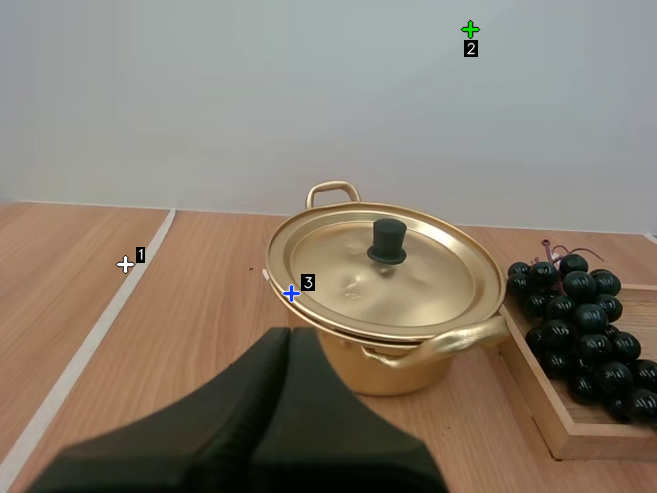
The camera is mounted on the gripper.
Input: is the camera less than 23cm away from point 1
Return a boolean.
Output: false
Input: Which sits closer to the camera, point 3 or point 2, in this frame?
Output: point 3
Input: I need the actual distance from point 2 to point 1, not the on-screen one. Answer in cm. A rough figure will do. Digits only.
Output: 42
